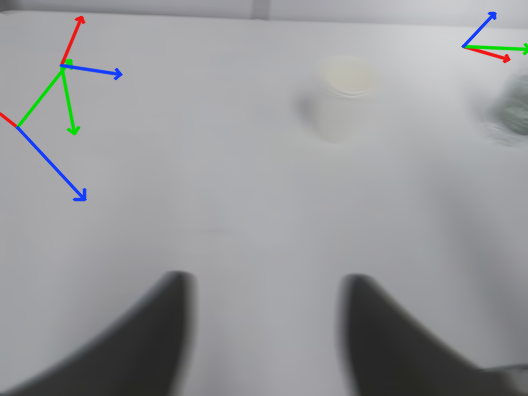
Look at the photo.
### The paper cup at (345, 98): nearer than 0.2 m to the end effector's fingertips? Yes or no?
no

